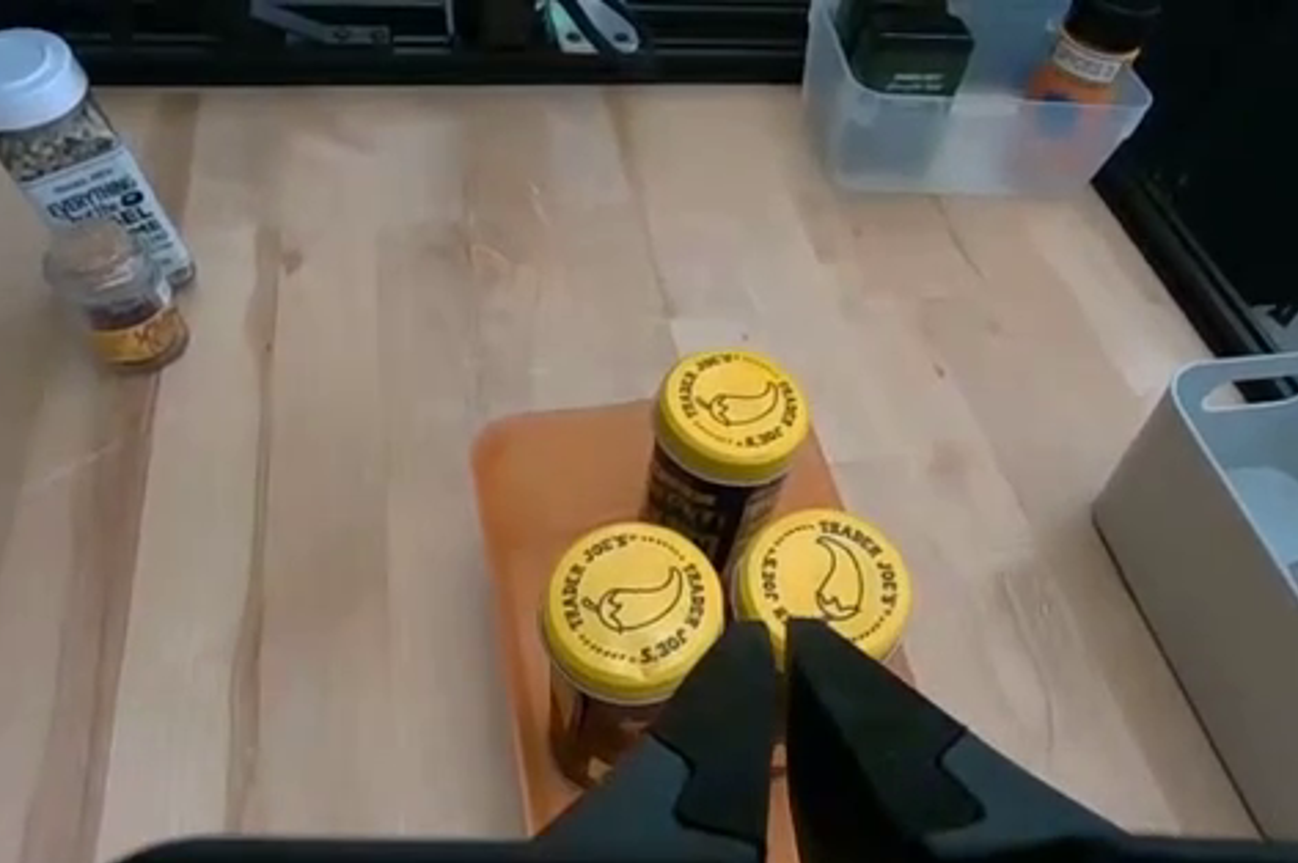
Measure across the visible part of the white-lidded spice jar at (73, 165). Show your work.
Physical size ~ 4.3 cm
Edges: (30, 198), (115, 133)
Apparent size = sqrt((115 - 30)**2 + (198 - 133)**2) = 107 px
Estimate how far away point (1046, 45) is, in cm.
58.5
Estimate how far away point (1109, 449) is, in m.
0.44
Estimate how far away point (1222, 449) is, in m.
0.42
